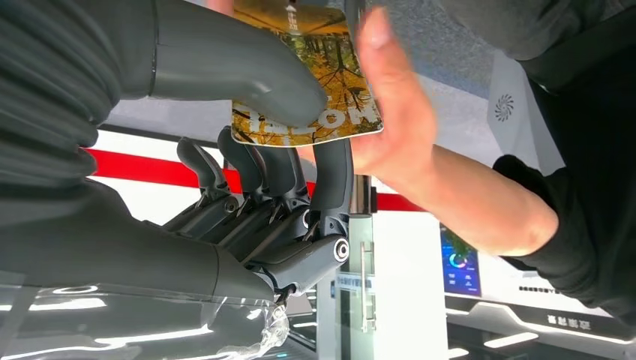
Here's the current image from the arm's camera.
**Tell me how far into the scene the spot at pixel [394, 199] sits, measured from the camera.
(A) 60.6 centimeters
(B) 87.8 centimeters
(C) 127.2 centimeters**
B

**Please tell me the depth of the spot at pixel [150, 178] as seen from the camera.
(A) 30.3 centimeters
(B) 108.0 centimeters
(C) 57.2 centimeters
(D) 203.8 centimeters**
C

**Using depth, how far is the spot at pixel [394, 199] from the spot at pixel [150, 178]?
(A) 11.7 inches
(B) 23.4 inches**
B

